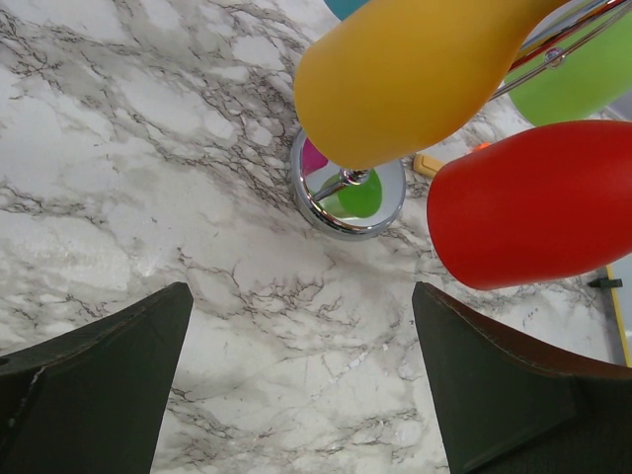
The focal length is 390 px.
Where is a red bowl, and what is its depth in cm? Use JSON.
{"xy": [533, 202], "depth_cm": 18.1}
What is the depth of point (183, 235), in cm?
35.2
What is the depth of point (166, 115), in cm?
36.5
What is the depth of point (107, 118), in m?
0.341
